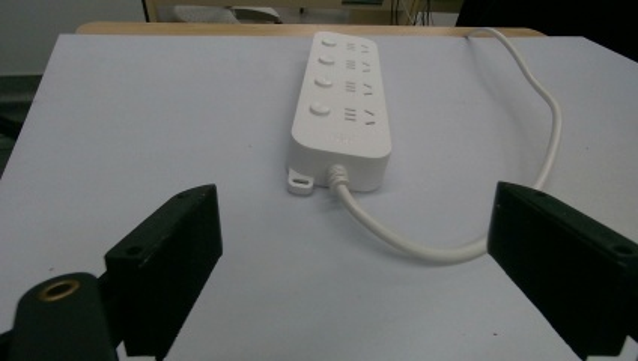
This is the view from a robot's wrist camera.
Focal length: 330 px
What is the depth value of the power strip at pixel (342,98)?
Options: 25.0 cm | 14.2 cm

25.0 cm

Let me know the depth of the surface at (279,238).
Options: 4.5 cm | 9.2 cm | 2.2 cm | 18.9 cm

18.9 cm

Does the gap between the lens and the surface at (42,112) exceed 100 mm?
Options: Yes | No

Yes

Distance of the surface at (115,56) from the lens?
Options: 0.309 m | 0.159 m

0.309 m

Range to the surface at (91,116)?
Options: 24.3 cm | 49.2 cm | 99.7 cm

24.3 cm

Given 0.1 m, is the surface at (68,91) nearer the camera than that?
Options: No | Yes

No

